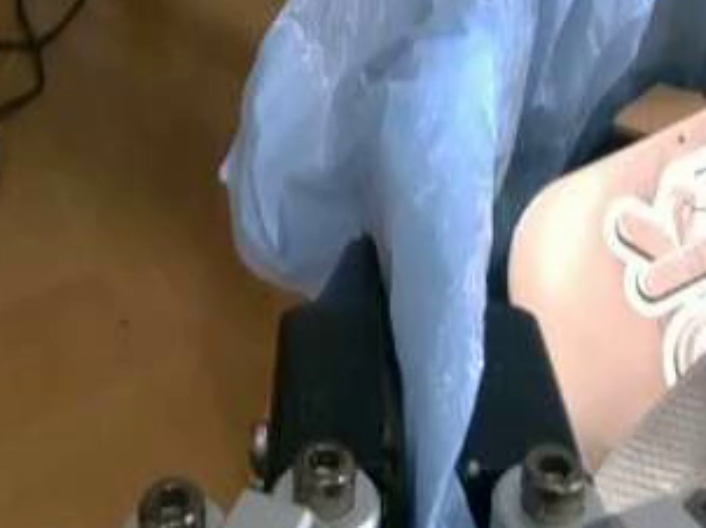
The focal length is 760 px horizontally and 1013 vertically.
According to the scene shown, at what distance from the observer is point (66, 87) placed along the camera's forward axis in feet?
3.711

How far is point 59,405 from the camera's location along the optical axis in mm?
907

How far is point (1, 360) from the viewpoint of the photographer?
898 mm

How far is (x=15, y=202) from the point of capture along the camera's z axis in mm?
1005

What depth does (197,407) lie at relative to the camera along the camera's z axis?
991 millimetres

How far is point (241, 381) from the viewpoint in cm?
103.8

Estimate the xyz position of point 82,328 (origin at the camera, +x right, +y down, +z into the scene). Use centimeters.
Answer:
(-34.9, 6.2, 96.7)

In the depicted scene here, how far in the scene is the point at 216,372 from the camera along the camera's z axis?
1.026 meters

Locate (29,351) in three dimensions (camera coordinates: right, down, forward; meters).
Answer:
(-0.400, 0.081, 0.920)

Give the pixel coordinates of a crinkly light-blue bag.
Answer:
[527,24]

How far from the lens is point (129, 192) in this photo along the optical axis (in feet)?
3.590
